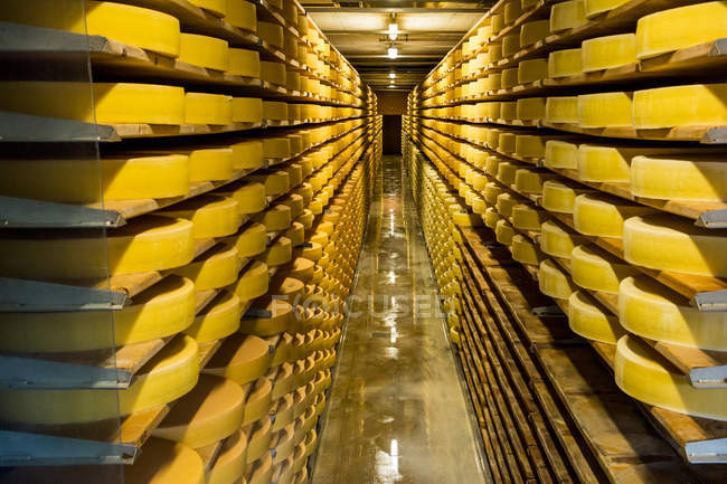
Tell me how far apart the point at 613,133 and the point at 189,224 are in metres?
1.69

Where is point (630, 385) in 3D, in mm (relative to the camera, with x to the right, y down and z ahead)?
(886, 476, 2051)

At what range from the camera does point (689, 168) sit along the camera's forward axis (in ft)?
6.09

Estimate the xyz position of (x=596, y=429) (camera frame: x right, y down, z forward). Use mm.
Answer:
(912, 735, 2414)

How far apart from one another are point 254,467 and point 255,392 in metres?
0.37

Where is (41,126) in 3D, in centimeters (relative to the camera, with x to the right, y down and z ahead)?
(-81, -29, 156)

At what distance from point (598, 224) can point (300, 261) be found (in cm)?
296

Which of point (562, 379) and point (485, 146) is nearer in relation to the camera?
point (562, 379)

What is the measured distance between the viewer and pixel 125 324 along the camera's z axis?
6.42ft

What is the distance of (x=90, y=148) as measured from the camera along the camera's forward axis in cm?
160

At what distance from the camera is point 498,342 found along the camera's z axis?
4.38 meters

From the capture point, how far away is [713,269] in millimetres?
1839

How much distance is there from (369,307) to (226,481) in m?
5.91

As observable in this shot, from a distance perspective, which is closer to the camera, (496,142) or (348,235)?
(496,142)

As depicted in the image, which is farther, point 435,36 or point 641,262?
point 435,36

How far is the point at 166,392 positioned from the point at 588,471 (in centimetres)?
159

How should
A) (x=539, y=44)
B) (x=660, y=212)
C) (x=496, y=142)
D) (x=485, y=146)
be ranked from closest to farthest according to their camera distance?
(x=660, y=212), (x=539, y=44), (x=496, y=142), (x=485, y=146)

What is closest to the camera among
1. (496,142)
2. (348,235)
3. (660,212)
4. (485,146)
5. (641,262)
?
(641,262)

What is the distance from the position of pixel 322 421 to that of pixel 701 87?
13.9ft

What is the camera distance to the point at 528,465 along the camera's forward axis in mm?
3357

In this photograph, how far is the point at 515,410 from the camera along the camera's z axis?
146 inches

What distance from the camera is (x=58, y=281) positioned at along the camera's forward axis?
5.50 feet

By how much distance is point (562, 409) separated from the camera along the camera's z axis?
2949 mm
